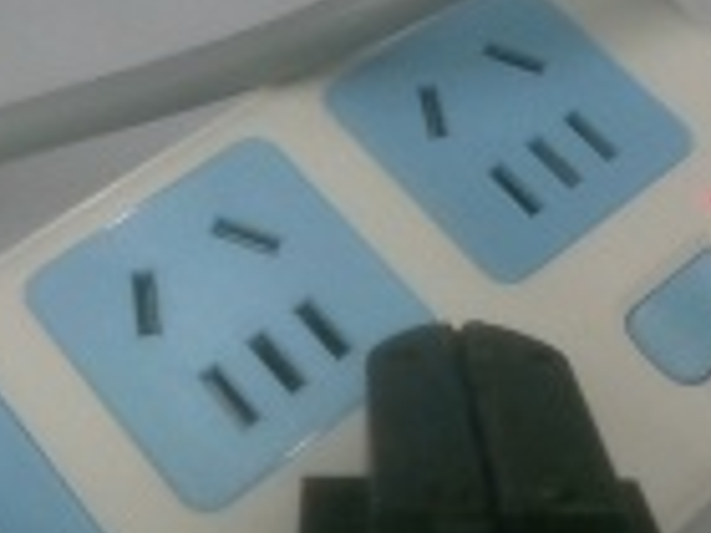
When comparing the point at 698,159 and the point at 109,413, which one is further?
the point at 698,159

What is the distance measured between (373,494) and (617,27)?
8.6cm

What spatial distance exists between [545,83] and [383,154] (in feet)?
0.077

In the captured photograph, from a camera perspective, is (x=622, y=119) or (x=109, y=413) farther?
(x=622, y=119)

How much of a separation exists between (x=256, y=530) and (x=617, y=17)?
0.081 meters

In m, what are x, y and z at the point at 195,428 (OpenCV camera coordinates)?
(-0.017, 0.017, 0.114)

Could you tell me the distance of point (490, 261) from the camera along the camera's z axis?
0.126m

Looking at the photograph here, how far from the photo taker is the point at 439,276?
125mm

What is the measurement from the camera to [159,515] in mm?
110

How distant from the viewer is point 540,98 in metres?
0.138

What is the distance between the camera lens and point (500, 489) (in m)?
0.078

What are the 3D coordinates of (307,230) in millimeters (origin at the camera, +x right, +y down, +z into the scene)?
(-5, -4, 126)

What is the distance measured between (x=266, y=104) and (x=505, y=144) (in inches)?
1.14

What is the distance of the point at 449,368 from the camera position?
0.302ft

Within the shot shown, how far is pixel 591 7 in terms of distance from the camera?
14.5 cm

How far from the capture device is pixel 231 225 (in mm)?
126

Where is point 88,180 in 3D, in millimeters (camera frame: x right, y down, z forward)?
(-38, -12, 158)

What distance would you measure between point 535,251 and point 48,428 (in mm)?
57

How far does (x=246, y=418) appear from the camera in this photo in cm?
11.5
